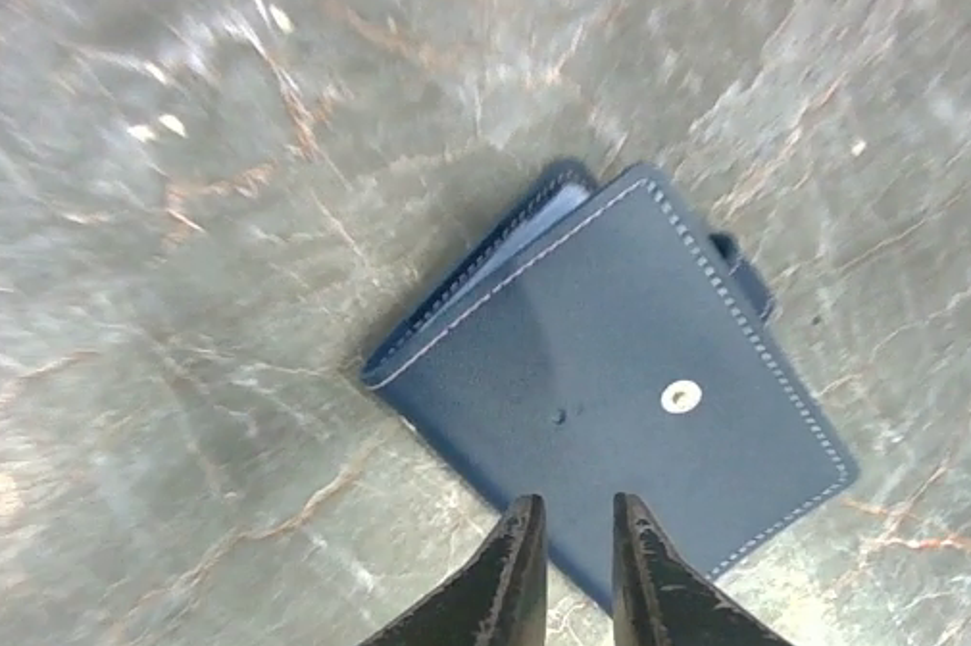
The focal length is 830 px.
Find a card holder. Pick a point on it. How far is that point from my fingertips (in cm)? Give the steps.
Where the fingertips would meet: at (577, 516), depth: about 14.9 cm
Card holder: at (583, 370), depth: about 18.9 cm
Forward = object depth - fingertip depth = 18.9 - 14.9 = 4.0 cm
Right of the fingertips: about 0.1 cm
Down from the fingertips: about -2.8 cm
Total distance = sqrt(forward^2 + right^2 + down^2) = sqrt(4.0^2 + 0.1^2 + (-2.8)^2) = 4.9 cm
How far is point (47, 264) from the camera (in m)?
0.159
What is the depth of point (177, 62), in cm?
16.4
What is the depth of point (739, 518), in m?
0.216
